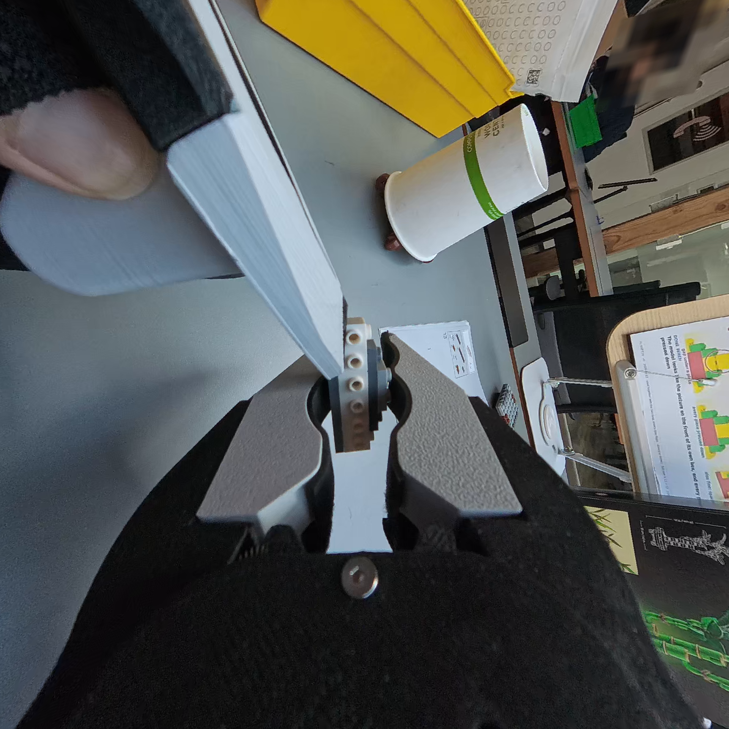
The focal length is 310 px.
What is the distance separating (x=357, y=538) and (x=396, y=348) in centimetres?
16.3

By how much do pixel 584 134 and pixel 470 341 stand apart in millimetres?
1969

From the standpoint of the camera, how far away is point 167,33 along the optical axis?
0.131 feet

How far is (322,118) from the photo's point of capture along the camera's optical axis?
252mm

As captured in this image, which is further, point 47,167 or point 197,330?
point 197,330

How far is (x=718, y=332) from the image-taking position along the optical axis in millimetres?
378

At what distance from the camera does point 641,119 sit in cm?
326.3

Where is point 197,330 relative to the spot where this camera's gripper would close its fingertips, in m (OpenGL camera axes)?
(-0.086, 0.005, -0.007)

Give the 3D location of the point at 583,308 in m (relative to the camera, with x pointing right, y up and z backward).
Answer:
(0.802, 0.206, -1.119)

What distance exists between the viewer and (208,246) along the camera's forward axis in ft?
0.22

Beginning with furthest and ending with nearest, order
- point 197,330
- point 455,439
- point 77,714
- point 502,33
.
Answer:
point 502,33 > point 197,330 > point 455,439 > point 77,714

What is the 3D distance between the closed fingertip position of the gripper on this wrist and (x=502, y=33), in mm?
383

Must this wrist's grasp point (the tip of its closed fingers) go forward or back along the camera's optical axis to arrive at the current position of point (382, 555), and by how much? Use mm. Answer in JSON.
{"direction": "back", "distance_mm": 100}

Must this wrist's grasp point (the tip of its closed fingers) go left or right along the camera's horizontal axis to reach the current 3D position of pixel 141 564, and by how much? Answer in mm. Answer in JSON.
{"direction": "left", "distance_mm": 39}

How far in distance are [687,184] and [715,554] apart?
4.63 meters

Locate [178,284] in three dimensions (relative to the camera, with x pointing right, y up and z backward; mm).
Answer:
(-95, 41, -157)

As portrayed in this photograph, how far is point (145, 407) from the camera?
140mm

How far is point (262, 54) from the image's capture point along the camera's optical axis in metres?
0.22

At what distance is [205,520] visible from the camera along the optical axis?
0.06 m

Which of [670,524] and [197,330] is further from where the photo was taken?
[670,524]

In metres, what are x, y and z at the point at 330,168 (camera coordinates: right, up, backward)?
(-0.028, 0.161, -0.250)

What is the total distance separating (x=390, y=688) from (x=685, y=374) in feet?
1.77

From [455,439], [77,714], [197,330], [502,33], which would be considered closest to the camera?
[77,714]

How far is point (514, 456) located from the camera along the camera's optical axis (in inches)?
2.99

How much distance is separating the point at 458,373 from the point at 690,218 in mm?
2645

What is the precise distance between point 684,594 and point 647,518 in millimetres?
70
